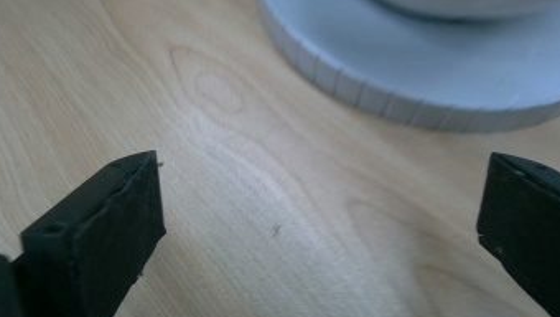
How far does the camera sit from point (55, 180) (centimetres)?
12.5

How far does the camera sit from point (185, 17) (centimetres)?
16.0

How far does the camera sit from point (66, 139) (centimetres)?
13.3

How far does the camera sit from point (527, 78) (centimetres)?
12.7

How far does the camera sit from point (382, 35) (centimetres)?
13.6

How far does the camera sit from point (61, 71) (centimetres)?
14.7

